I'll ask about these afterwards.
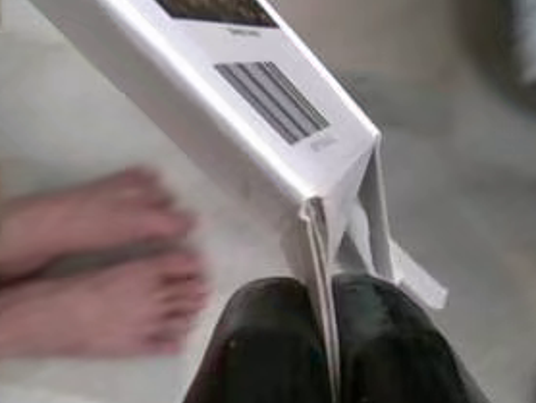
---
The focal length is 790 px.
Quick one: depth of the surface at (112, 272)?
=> Measured from the camera, the surface at (112, 272) is 27.4in away.
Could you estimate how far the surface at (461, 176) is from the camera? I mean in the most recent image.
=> Looking through the camera, the surface at (461, 176) is about 26.3in away.
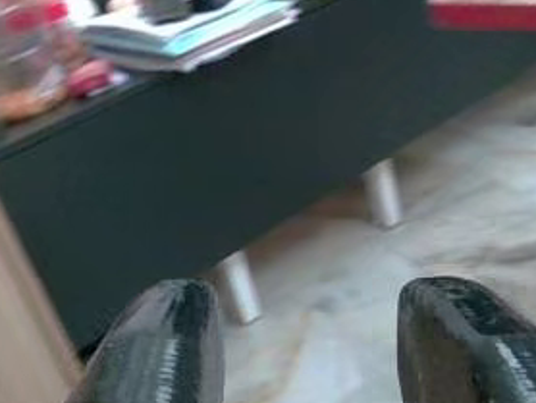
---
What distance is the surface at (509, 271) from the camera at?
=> The depth of the surface at (509, 271) is 55.0in.
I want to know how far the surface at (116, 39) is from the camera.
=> The surface at (116, 39) lies at roughly 47.1in from the camera.
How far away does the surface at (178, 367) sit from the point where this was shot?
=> The scene depth at the surface at (178, 367) is 2.9in.
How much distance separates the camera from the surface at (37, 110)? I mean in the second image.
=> The camera is separated from the surface at (37, 110) by 43.3in.
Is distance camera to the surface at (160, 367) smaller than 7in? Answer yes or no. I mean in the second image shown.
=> Yes
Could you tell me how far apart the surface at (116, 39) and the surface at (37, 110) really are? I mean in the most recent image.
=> Taking depth into account, the surface at (116, 39) and the surface at (37, 110) are 7.0in apart.
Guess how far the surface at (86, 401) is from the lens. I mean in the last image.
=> The distance from the camera to the surface at (86, 401) is 2.7in.
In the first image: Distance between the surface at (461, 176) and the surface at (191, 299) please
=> The real-world distance between the surface at (461, 176) and the surface at (191, 299) is approximately 10.2in.
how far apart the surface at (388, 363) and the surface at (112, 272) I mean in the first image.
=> The actual distance between the surface at (388, 363) and the surface at (112, 272) is close to 25.4in.
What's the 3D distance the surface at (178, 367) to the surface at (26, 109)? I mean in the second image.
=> The distance separating the surface at (178, 367) and the surface at (26, 109) is roughly 42.5in.
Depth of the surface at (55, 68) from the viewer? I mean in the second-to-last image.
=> The z-distance from the camera to the surface at (55, 68) is 32.1in.
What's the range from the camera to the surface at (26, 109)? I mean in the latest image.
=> The estimated depth of the surface at (26, 109) from the camera is 43.0in.
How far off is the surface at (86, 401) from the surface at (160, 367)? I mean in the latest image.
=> distance from the surface at (160, 367) to the surface at (86, 401) is roughly 0.3in
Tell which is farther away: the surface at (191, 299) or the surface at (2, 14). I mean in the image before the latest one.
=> Comparing the surface at (191, 299) with the surface at (2, 14), the object at greater depth is the surface at (2, 14).
